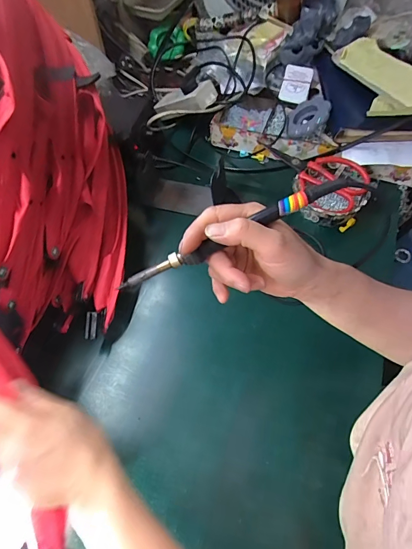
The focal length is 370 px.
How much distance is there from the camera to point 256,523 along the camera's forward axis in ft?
1.296

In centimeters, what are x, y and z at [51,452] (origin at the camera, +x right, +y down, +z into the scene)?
(-13.6, 15.6, 32.2)

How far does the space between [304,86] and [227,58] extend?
0.162m

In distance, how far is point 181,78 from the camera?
0.807m

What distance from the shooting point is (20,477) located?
12.44 inches

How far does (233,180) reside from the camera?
2.177 feet

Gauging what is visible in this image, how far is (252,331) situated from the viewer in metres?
0.506

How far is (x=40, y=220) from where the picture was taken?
0.435 m

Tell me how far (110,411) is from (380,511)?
0.308 m

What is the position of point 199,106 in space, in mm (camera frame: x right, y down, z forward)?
(-12, -305, 663)

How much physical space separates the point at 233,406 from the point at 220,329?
0.101 m

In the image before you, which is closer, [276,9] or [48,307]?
[48,307]

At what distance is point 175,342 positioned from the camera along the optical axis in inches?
19.44

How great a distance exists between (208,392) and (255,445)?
0.081 metres

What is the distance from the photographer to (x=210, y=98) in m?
0.675

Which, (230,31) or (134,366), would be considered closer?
(134,366)

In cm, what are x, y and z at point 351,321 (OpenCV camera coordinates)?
(14.8, 4.8, 37.3)

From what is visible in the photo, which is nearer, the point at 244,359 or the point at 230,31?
the point at 244,359

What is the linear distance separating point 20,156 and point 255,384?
0.379 meters

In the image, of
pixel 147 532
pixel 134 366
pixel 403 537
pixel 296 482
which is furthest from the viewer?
pixel 134 366

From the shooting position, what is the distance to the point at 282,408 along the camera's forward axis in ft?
1.484

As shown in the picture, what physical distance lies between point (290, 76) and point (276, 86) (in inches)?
1.76

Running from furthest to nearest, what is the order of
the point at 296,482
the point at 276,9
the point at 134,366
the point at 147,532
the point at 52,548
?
1. the point at 276,9
2. the point at 134,366
3. the point at 296,482
4. the point at 52,548
5. the point at 147,532
